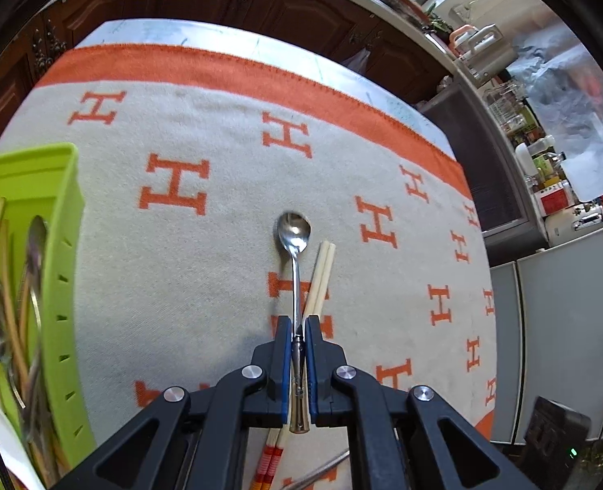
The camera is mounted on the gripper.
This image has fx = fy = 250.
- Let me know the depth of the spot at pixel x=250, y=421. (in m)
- Approx. 0.059 m
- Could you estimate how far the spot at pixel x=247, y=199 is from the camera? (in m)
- Approx. 0.173 m
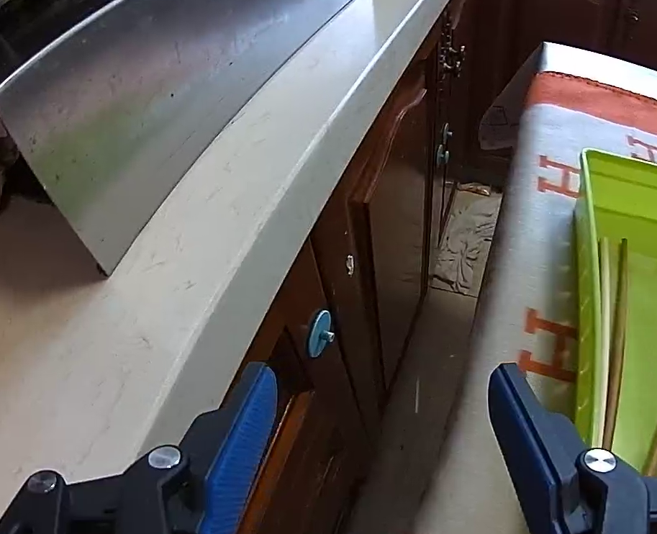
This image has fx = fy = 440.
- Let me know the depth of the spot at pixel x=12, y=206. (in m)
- Approx. 0.216 m
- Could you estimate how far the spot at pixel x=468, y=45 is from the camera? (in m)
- Approx. 0.740 m
